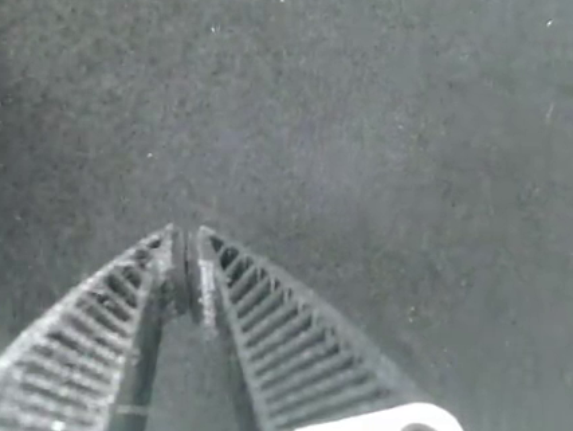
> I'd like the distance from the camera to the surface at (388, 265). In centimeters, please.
19.0 cm.
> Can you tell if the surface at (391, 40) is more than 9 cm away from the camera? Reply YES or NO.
YES.
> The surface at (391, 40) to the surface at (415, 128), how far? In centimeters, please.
2.9 cm.
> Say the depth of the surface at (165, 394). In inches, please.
6.4 in.
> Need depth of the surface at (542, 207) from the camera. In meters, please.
0.211 m.
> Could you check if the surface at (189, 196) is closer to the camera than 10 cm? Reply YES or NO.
NO.
